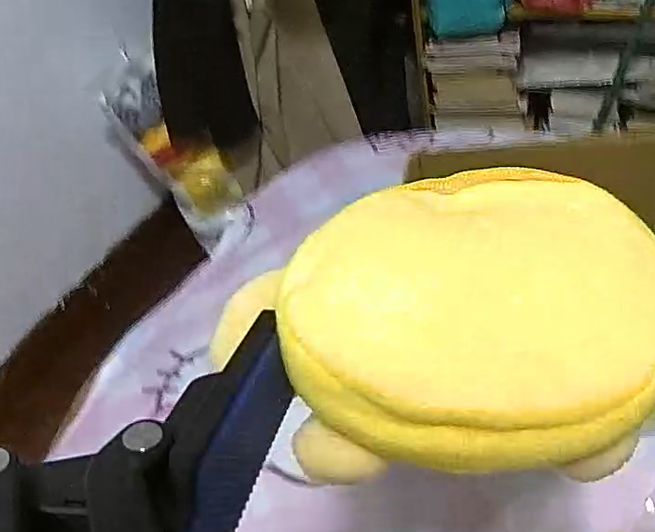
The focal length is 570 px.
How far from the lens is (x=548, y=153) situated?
32.6 centimetres

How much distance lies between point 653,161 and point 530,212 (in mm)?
262

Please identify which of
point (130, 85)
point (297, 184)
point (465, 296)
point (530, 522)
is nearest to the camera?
point (465, 296)

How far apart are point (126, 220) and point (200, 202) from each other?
0.664 ft

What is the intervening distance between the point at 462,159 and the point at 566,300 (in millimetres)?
257

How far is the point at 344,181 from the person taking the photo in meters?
0.591

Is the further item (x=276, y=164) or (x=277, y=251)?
(x=276, y=164)

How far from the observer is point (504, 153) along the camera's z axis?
33.2 centimetres

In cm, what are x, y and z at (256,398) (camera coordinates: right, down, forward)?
(-1.3, 2.3, 9.8)

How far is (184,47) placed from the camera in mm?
1000

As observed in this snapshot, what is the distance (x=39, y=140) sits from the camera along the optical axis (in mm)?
1021

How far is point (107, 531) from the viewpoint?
0.066 m

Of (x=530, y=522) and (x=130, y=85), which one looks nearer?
(x=530, y=522)

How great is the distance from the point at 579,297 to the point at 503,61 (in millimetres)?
1075

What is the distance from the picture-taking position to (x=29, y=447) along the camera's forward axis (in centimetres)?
99.6

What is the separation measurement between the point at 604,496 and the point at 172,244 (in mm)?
1238

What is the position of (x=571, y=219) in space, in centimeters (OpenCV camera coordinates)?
(4.9, -0.9, 10.8)

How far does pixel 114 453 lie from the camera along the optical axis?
80 mm

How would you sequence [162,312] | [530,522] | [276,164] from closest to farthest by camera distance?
1. [530,522]
2. [162,312]
3. [276,164]

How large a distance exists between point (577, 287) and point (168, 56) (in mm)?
1058

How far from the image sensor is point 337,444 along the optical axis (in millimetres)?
106

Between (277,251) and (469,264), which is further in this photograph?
(277,251)

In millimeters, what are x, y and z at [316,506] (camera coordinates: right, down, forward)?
(-13, 133, 300)
